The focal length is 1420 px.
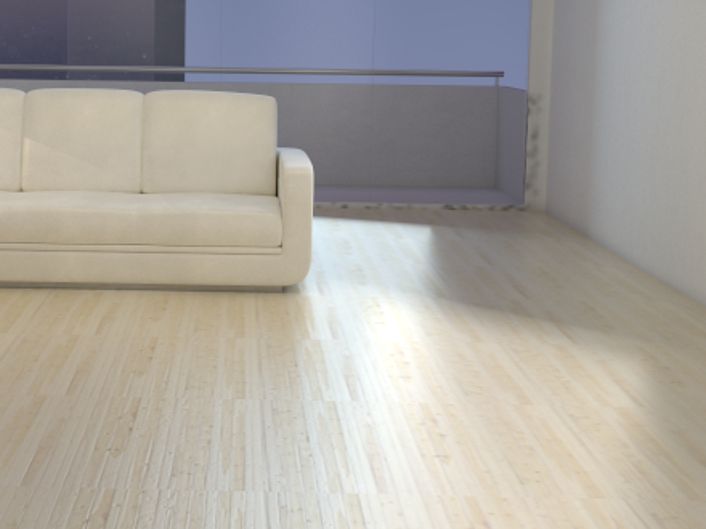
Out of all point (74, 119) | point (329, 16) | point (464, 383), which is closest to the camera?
point (464, 383)

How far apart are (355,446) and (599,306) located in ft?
8.05

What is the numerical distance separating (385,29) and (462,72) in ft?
1.89

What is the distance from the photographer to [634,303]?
6.30 m

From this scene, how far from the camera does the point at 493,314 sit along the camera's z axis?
5.95 meters

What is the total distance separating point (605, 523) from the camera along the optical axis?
3466mm

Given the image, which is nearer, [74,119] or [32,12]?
[74,119]

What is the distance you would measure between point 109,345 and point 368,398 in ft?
3.66

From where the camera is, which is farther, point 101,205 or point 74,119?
point 74,119

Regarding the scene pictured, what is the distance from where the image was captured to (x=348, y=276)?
267 inches

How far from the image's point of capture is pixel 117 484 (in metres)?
3.58

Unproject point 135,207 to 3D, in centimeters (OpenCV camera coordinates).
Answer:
(-96, -25, 621)

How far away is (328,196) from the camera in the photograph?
9410 millimetres

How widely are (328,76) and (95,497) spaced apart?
6.10 meters

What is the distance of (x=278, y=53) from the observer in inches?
364

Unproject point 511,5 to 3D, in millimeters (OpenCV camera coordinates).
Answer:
(1017, -1681, 9303)

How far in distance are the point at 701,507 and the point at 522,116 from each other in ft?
19.8

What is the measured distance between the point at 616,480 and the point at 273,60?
587cm

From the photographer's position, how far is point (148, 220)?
617 cm

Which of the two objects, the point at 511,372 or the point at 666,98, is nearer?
the point at 511,372

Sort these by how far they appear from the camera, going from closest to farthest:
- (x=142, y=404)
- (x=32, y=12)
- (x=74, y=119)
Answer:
(x=142, y=404), (x=74, y=119), (x=32, y=12)

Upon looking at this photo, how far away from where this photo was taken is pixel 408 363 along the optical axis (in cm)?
504

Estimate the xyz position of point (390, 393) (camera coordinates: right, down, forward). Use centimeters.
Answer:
(12, 41, 460)
